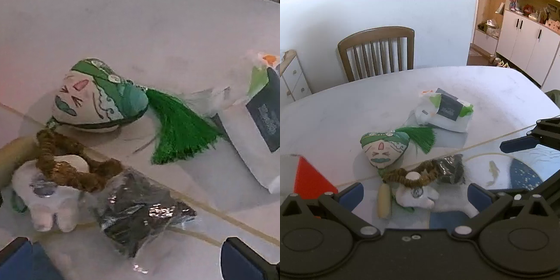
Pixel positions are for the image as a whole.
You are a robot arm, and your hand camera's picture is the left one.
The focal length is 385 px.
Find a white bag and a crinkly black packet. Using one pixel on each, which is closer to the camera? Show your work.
White bag: pixel (277, 123), depth ~ 24.4 cm
Crinkly black packet: pixel (140, 213), depth ~ 22.1 cm
Depths: 22.1 < 24.4
Closer to the camera: crinkly black packet
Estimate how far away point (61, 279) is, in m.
0.228
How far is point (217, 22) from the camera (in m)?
0.395
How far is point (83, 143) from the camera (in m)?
0.299
